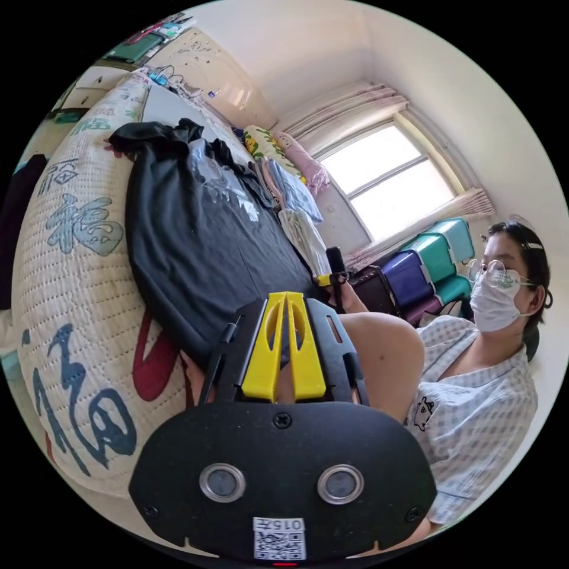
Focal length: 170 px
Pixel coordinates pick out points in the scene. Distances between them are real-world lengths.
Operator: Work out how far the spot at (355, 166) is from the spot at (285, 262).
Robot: 2629mm
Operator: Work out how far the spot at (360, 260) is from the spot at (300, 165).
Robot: 1287mm
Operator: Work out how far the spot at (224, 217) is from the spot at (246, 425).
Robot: 337mm
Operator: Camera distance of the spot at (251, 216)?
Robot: 427mm
